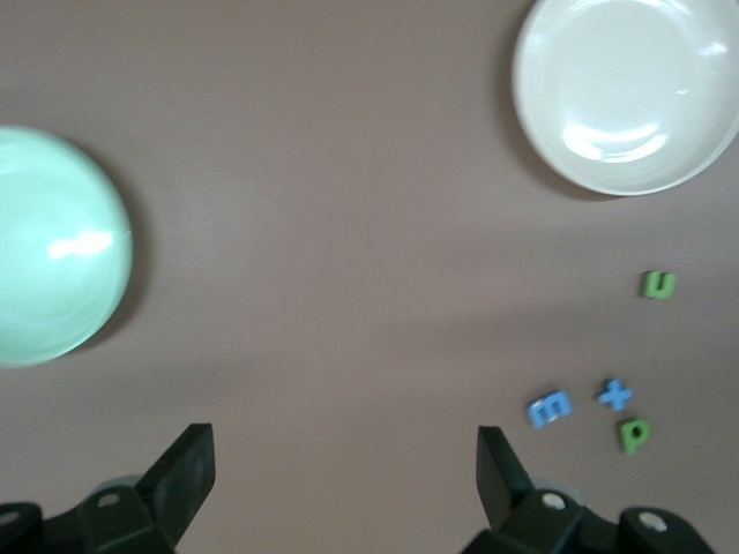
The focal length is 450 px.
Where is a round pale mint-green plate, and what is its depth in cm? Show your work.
Position in the image: (65, 230)
Endpoints: (66, 142), (66, 351)
Span in the image = 351 − 142 = 209 px
Actual span ≈ 17.8 cm
Depth = focal length × actual span ÷ span in the image = 450 × 17.8 ÷ 209 = 38.3 cm
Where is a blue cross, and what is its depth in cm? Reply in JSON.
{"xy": [614, 395], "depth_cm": 41.9}
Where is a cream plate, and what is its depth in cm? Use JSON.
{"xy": [627, 83], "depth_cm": 39.3}
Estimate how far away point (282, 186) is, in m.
0.399
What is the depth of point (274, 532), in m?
0.433
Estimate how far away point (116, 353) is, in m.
0.411
